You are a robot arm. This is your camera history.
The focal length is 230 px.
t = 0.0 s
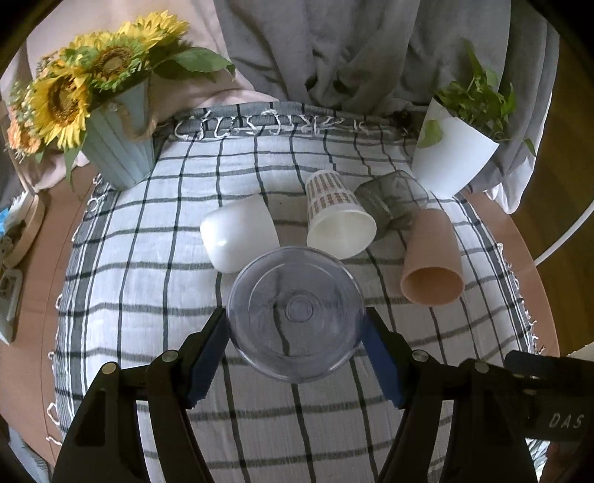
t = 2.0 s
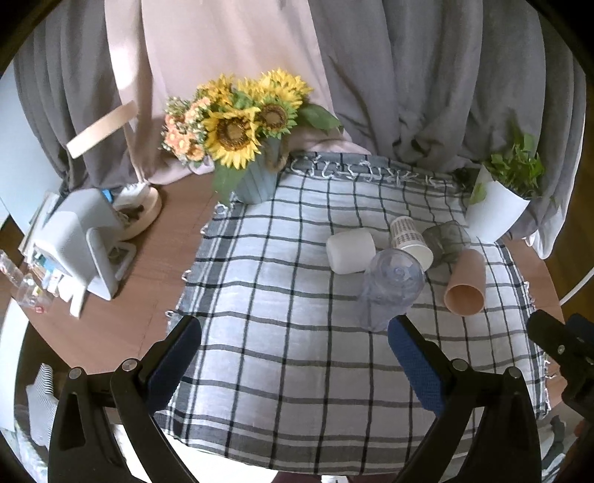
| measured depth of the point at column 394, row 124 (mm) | 418 |
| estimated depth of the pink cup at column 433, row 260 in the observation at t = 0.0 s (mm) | 192 |
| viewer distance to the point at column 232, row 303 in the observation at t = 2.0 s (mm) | 344 |
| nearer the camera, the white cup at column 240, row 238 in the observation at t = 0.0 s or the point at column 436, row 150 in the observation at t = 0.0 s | white cup at column 240, row 238 in the observation at t = 0.0 s |
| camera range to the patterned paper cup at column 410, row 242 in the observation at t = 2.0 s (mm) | 322 |
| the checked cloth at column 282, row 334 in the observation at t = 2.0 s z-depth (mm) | 312 |
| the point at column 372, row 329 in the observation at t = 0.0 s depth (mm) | 93 |
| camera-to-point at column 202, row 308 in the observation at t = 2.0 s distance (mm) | 338 |
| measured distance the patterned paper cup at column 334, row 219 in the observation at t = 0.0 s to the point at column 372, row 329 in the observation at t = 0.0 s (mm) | 135 |
